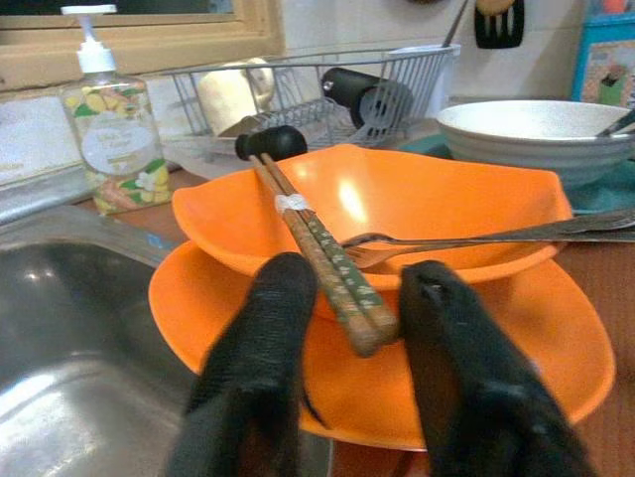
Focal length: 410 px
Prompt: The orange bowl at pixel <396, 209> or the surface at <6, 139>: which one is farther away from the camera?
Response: surface at <6, 139>

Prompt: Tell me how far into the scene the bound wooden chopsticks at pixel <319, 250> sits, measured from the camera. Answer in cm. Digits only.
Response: 14.9

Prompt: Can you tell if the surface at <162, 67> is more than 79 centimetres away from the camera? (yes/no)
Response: No.

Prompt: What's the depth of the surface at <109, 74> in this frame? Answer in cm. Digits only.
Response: 36.9

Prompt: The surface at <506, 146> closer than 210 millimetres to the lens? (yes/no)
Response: No.

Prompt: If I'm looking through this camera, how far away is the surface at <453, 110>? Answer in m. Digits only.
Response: 0.392

